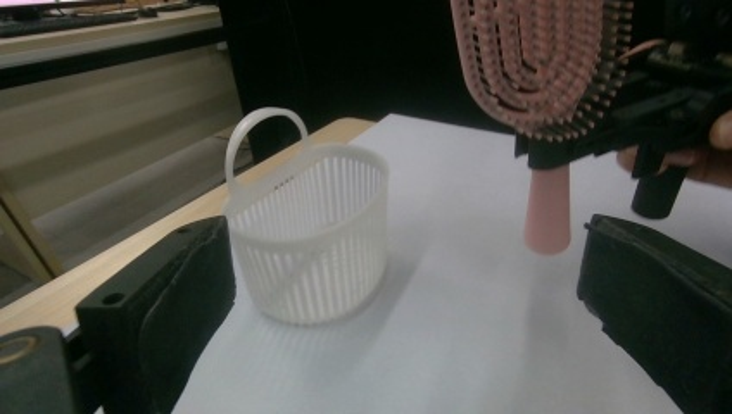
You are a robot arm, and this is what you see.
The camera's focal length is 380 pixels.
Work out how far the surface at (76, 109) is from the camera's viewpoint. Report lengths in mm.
approximately 1191 millimeters
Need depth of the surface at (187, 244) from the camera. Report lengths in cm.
approximately 7.4 centimeters
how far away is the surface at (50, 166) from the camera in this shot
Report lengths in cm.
approximately 117.2 centimeters
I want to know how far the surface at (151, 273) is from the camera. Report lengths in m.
approximately 0.064 meters
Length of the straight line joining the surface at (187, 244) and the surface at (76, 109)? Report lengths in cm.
approximately 146.5 centimeters
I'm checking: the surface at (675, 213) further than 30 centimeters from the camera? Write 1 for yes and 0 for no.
1
